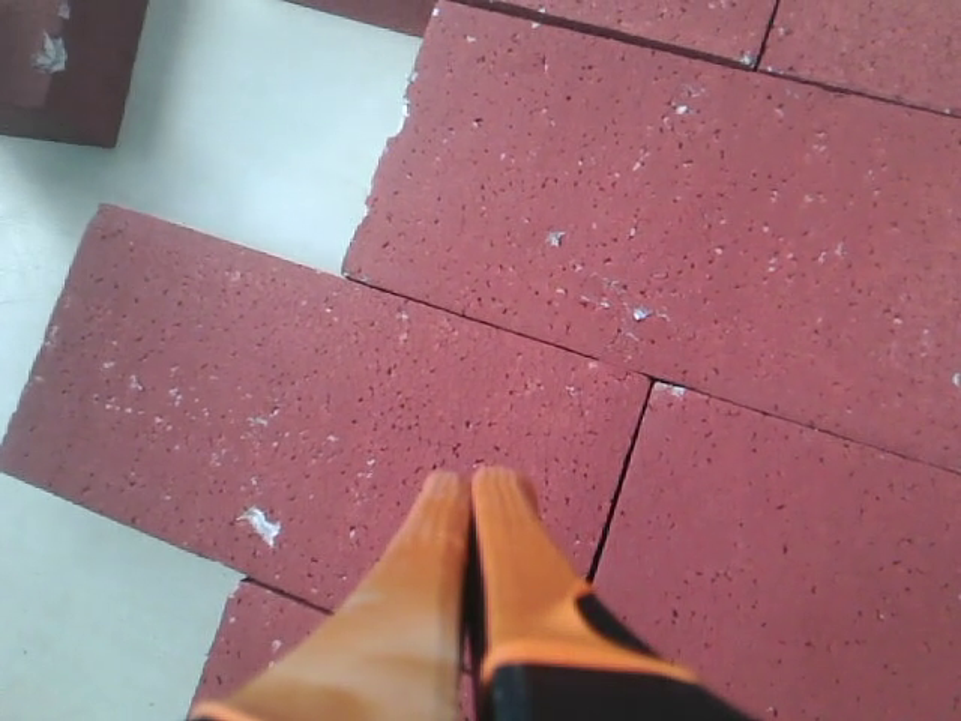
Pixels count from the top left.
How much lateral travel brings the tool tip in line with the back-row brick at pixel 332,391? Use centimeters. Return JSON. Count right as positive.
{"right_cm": -5.4}
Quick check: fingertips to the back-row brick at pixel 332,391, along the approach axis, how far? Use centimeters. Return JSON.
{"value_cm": 15.9}
